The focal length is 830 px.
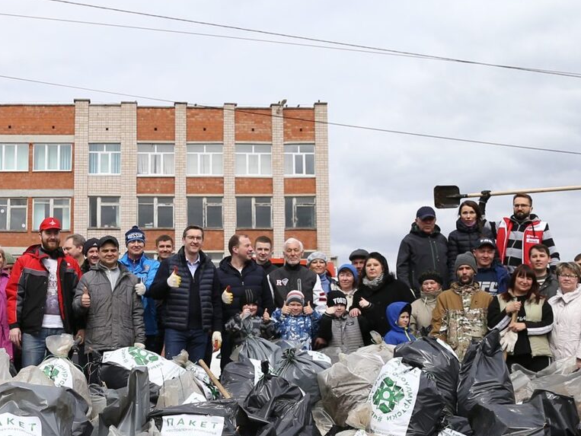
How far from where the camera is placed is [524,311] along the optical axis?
6.52 meters

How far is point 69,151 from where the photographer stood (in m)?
33.1

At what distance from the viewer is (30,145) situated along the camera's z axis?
3293cm

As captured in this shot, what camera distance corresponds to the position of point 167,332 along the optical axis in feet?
22.3

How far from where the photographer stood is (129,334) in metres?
6.57

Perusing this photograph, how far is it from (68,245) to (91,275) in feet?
2.85

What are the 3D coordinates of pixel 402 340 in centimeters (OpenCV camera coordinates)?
(88, 96, 646)

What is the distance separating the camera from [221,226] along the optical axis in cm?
3272

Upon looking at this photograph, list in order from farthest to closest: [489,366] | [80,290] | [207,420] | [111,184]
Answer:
[111,184] > [80,290] > [489,366] > [207,420]

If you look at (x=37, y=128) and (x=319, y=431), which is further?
(x=37, y=128)

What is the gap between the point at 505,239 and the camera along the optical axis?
26.6ft

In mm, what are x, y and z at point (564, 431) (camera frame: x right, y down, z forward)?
(1688, 1314, 5074)

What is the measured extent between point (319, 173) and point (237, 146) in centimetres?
350

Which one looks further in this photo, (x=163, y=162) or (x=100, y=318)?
(x=163, y=162)

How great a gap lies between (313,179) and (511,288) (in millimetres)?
26765

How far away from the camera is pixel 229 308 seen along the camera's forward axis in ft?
23.0

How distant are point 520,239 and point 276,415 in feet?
12.7

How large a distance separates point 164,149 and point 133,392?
29.5 m

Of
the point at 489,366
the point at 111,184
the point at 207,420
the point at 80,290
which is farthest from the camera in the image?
the point at 111,184

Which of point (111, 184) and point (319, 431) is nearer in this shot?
point (319, 431)

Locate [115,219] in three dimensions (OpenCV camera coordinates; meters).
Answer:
(-6.97, 0.06, 32.73)

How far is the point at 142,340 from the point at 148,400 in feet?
6.98

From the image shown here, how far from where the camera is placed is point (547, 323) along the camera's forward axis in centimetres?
646
